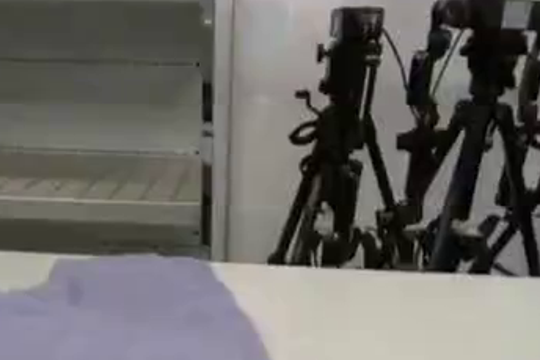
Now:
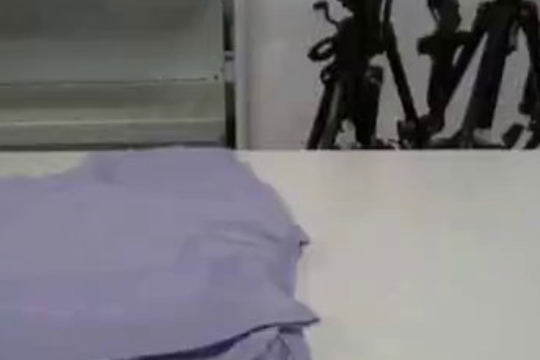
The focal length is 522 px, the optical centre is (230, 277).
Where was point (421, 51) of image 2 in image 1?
[399, 146]
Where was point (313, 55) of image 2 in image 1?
[293, 138]
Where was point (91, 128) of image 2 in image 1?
[65, 204]
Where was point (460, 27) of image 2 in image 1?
[438, 125]
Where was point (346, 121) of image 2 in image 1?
[324, 203]
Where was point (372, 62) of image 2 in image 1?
[352, 157]
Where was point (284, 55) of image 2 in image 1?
[264, 133]
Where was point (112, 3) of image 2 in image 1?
[97, 76]
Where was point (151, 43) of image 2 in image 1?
[134, 116]
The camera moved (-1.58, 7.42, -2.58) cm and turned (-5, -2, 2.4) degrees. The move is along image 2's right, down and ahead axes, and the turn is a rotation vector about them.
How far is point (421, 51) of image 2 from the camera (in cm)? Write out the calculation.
Match in image 1: (399, 146)
Lens distortion: small
With the camera's turn undone = (399, 146) rotated by (5, 2, -2.4) degrees = (417, 87)
Disparity in y = 87 - 51 = 36 px
Pixels from centre = 87 - 277 = -190 px
Depth = (focal length * move down - pixels from centre * move ahead) / disparity = (522 * 7.42 - (-190) * (-2.58)) / 36 = (3873.24 - 490.2) / 36 = 3383.04 / 36 = 94.0 cm
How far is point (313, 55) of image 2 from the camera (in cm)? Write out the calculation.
Match in image 1: (293, 138)
Lens distortion: small
With the camera's turn undone = (293, 138) rotated by (5, 2, -2.4) degrees = (307, 84)
Disparity in y = 84 - 55 = 29 px
Pixels from centre = 84 - 277 = -193 px
Depth = (focal length * move down - pixels from centre * move ahead) / disparity = (522 * 7.42 - (-193) * (-2.58)) / 29 = (3873.24 - 497.94) / 29 = 3375.3 / 29 = 116.4 cm
